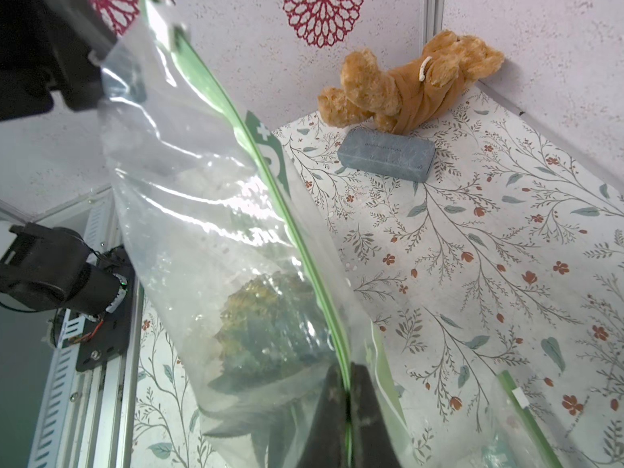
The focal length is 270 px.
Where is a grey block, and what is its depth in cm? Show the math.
Location: (373, 151)
Edge pixels: (341, 144), (431, 162)
Apparent span = sqrt((431 - 341)**2 + (162 - 144)**2) = 92 px
Physical span ~ 16.1 cm
Distance from the camera = focal length * physical span / apparent span = 270 * 16.1 / 92 = 47.2 cm
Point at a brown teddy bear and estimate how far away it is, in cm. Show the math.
Location: (408, 94)
Edge pixels: (318, 106), (501, 63)
Apparent span = sqrt((501 - 318)**2 + (106 - 63)**2) = 188 px
Physical span ~ 31.8 cm
Distance from the camera = focal length * physical span / apparent span = 270 * 31.8 / 188 = 45.7 cm
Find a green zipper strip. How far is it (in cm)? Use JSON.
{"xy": [508, 383], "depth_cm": 28.8}
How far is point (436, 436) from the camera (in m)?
0.281
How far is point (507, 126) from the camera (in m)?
0.487
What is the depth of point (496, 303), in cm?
33.7
